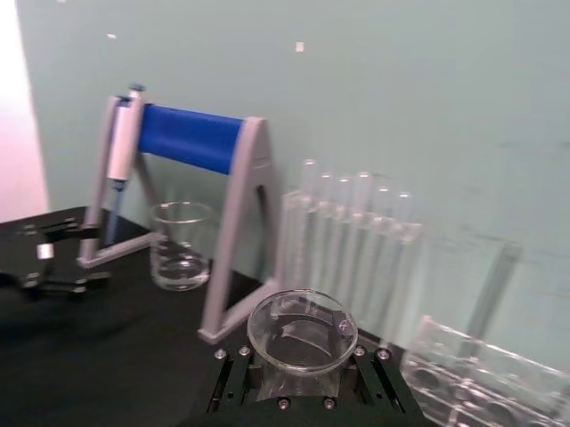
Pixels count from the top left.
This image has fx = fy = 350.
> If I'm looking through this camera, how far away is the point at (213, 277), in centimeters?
43.2
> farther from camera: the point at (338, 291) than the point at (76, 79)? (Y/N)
N
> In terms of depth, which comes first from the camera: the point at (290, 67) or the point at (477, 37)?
point at (477, 37)
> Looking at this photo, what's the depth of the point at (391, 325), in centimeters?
46.0
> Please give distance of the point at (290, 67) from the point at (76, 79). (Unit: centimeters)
56.7
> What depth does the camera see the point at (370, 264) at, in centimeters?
45.0
